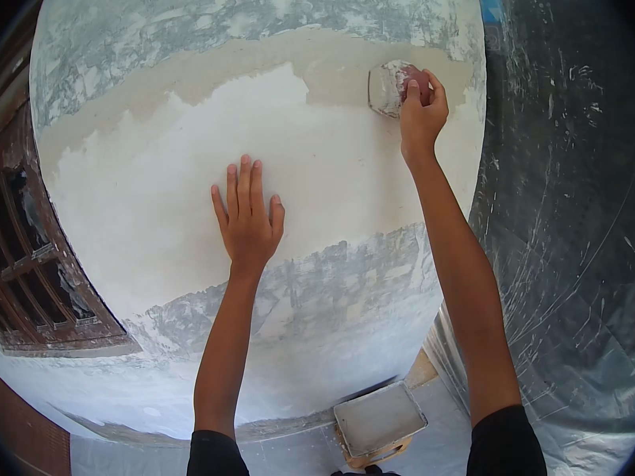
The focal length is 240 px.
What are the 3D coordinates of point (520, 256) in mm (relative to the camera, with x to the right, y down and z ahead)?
(559, 46, 497)

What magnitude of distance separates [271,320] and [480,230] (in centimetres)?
64.8

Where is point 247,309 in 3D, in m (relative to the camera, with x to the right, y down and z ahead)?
(-0.111, 0.113, 0.363)

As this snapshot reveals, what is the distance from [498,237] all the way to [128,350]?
1.08m

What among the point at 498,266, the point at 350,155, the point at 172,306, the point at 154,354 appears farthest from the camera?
the point at 498,266

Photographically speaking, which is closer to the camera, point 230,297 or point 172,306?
point 230,297

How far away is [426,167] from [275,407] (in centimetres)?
99.1

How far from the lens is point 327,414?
1.05 meters

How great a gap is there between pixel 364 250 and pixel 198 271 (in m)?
0.33

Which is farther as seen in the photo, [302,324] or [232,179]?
[302,324]

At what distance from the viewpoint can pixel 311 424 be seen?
1095 mm

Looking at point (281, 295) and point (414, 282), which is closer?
point (281, 295)

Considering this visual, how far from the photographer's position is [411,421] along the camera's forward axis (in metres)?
0.81

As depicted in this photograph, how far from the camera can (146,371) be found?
492mm

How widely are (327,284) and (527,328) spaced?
648 millimetres

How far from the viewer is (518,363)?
1.794 ft

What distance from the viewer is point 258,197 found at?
34.2 centimetres

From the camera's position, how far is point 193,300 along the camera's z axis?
0.43 metres

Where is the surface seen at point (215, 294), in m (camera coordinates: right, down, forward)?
(-0.202, 0.110, 0.443)

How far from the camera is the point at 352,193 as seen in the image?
16.27 inches

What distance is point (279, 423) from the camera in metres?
0.96

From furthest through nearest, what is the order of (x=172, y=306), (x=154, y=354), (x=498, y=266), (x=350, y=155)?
(x=498, y=266) → (x=154, y=354) → (x=172, y=306) → (x=350, y=155)

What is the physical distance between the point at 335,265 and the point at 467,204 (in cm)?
37.0
